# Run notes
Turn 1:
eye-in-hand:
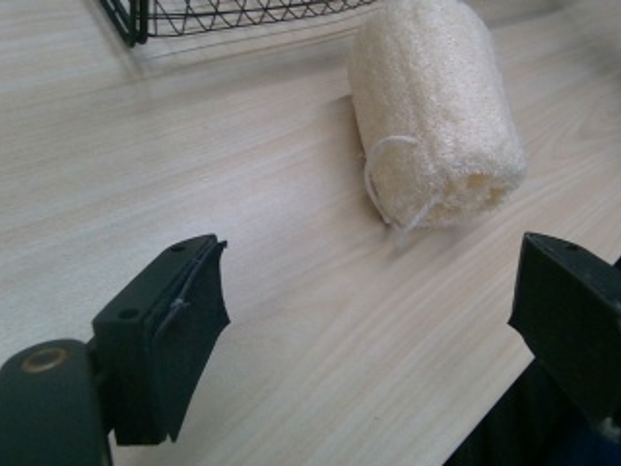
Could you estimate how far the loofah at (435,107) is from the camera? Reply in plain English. Depth: 0.150 m.
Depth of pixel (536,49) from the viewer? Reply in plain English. 0.307 m.
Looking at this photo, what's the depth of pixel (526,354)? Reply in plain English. It's about 0.188 m away.
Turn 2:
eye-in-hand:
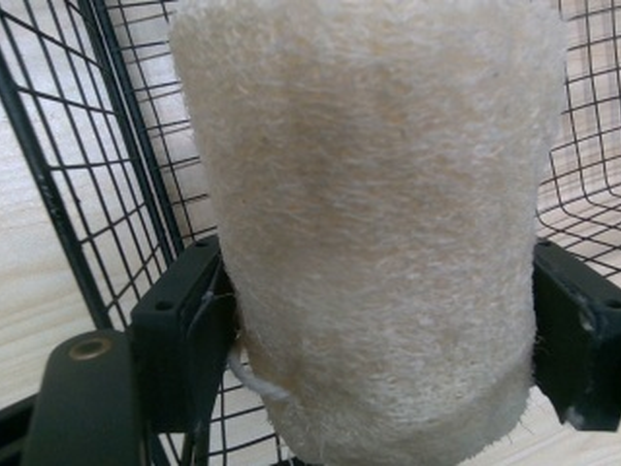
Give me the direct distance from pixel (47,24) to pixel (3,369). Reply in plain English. approx 0.119 m
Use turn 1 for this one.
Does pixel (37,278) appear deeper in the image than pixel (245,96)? no
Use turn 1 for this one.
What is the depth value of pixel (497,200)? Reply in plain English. I'd say 0.166 m.
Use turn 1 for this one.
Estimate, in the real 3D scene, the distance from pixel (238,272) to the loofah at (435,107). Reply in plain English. Looks like 0.094 m.
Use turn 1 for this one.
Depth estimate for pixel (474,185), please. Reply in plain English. Looks like 0.153 m.
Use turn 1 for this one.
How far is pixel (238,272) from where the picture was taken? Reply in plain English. That's 0.158 m.
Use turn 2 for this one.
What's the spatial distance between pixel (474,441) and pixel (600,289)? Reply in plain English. Roughly 0.034 m.
